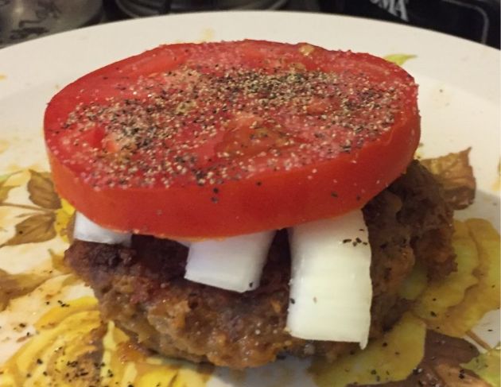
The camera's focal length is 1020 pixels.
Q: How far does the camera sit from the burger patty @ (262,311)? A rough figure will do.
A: 239 millimetres.
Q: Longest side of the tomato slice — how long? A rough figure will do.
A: 85 millimetres.
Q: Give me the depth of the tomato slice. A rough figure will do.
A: 235 millimetres.
